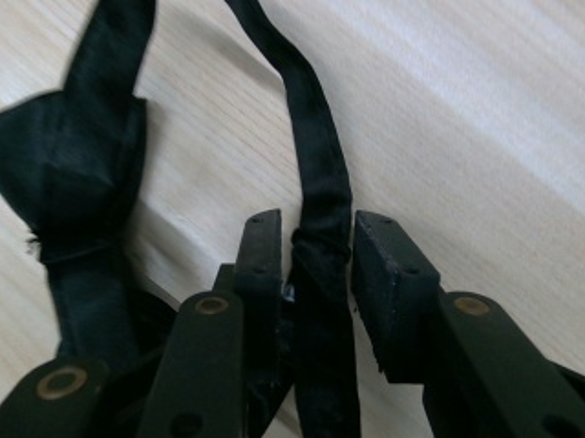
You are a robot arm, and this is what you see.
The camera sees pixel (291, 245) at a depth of 9.8 cm.
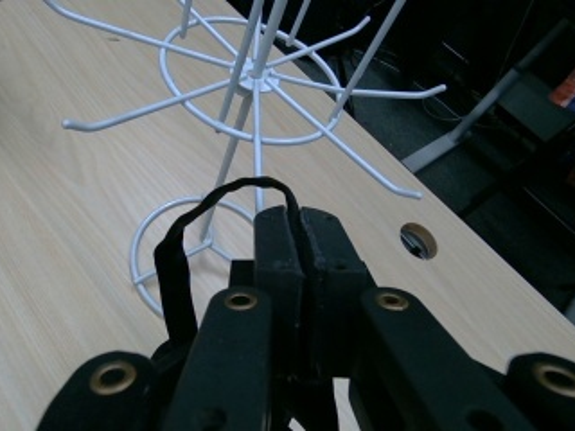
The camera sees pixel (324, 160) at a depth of 48.6 cm.
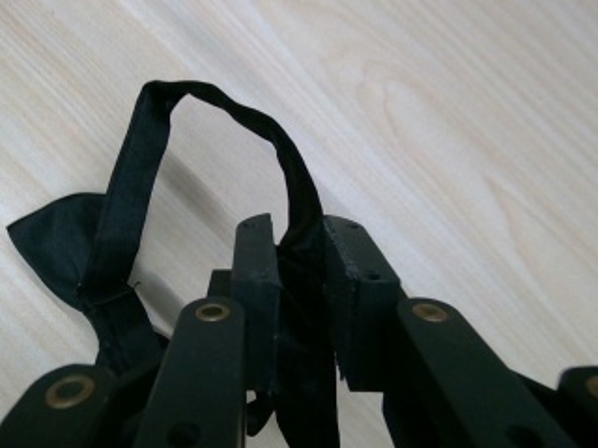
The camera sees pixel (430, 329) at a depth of 6.9 cm.
